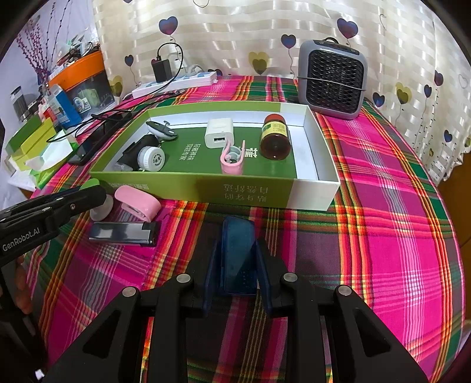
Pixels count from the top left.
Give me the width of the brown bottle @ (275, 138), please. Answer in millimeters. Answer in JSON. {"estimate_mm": 28}
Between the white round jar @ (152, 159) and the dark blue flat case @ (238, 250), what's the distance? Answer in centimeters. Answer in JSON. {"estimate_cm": 13}
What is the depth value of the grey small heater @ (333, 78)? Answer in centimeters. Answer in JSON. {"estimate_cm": 20}
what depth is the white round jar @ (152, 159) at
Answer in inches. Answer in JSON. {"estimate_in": 7}
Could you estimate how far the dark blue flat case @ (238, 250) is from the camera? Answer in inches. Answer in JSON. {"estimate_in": 4}
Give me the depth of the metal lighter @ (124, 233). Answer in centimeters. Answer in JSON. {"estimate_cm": 13}
